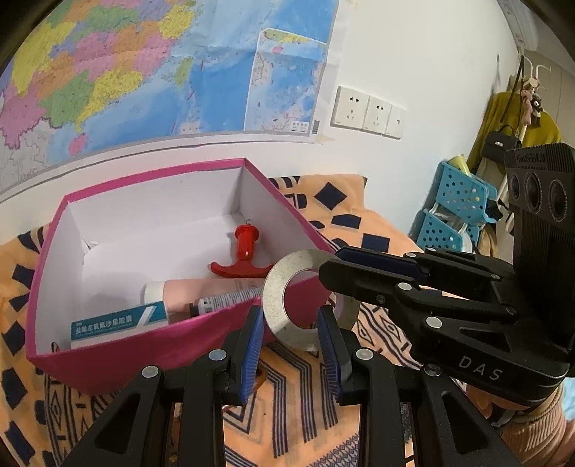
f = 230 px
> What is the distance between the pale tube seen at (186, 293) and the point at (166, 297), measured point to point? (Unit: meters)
Measured in 3D, the distance from the pale tube seen at (186, 293) to the point at (166, 297) is 0.024 m.
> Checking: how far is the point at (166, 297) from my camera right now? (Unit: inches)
In this image, the depth of the point at (166, 297) is roughly 8.4 in.
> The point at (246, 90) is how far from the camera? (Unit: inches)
The camera is separated from the point at (246, 90) by 12.1 in.
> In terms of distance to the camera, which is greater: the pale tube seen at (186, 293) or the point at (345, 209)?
Between the pale tube seen at (186, 293) and the point at (345, 209), the object deeper in the scene is the point at (345, 209).
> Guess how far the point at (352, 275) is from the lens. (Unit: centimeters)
The camera is separated from the point at (352, 275) by 11.4 cm.
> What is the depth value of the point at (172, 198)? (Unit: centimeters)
The point at (172, 198) sits 31.7 cm from the camera.
